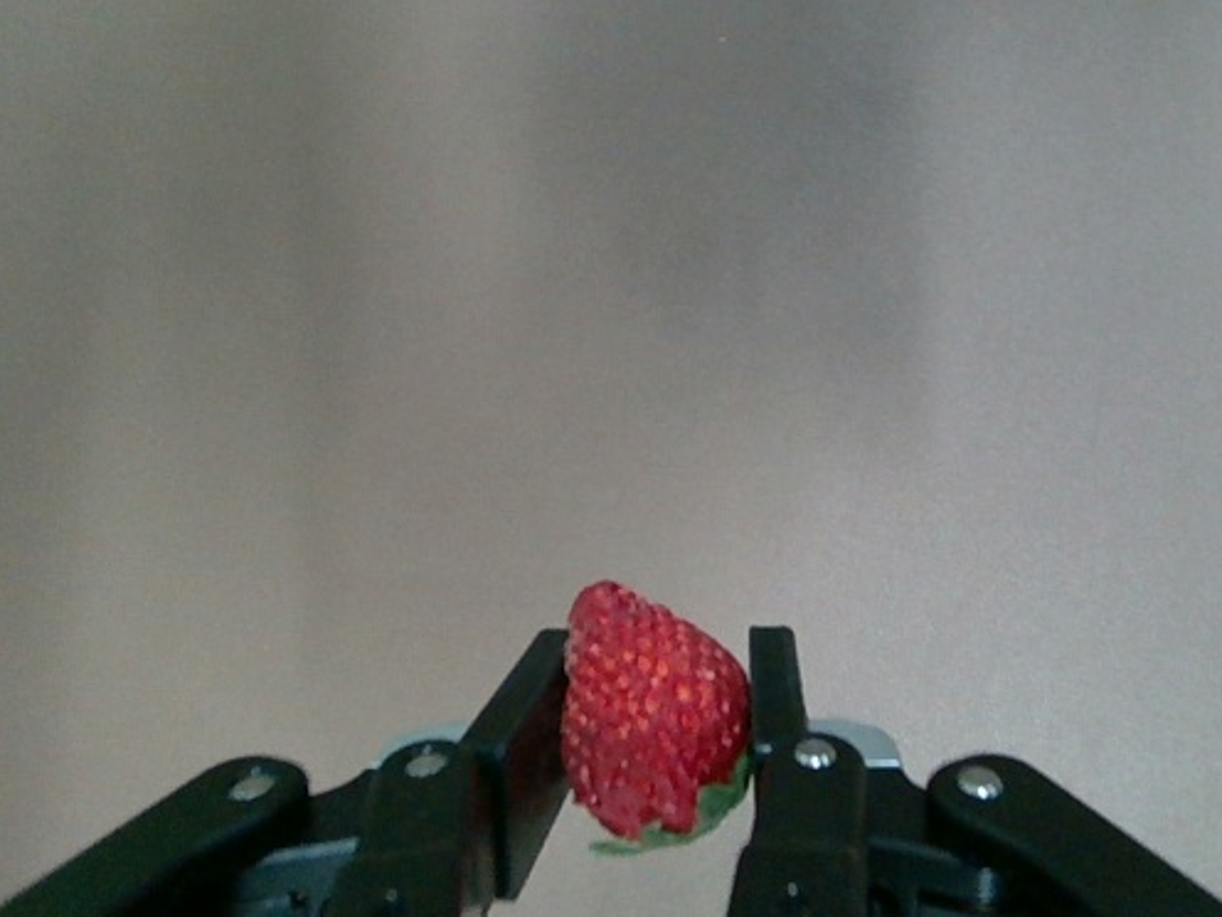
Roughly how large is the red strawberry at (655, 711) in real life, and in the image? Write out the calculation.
True span ≈ 3.1 cm
Edge pixels: (655, 605), (655, 844)
Apparent span = 844 − 605 = 239 px
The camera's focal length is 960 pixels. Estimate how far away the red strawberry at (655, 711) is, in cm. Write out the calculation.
Distance from the camera = focal length × true span ÷ apparent span = 960 × 3.1 ÷ 239 = 12.5 cm
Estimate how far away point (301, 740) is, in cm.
29.0
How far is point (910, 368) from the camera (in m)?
0.277
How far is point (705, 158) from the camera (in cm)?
29.4
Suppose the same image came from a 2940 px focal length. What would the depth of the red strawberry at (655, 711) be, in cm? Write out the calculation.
Distance from the camera = focal length × true span ÷ apparent span = 2940 × 3.1 ÷ 239 = 38.1 cm
